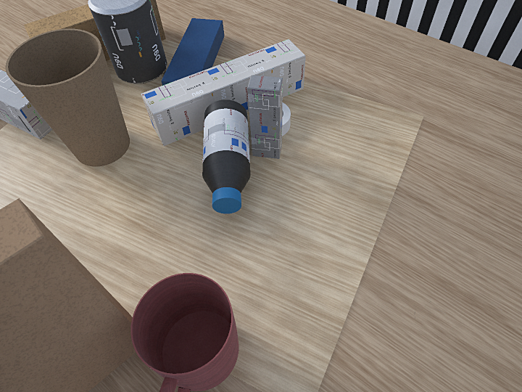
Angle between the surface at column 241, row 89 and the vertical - 0°
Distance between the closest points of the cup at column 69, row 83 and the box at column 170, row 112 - 3 cm
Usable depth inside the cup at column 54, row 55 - 13 cm
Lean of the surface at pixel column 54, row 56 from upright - 5°
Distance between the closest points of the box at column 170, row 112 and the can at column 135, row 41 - 8 cm
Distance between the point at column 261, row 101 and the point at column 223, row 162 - 7 cm
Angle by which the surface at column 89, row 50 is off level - 85°
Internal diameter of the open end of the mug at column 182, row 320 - 7 cm
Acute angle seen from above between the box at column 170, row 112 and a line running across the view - 29°
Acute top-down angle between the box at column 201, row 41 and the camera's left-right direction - 80°
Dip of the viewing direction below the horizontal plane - 55°
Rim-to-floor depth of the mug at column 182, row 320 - 8 cm
